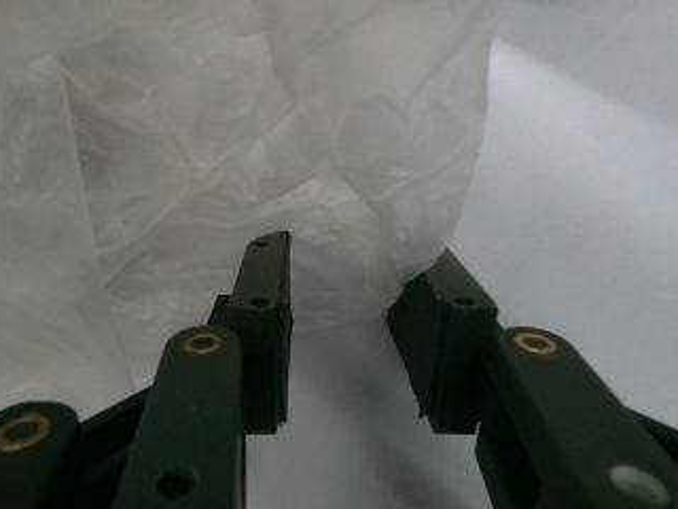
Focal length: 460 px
- estimated depth of the spot at (460,81): 124 millimeters
- camera-to-spot at (306,440) distance: 101 millimeters
- camera-to-spot at (295,22) distance: 136 millimeters
- d(the spot at (344,64), the spot at (564,185)): 66 millimeters
- distance from camera to the spot at (564,185): 123 millimeters
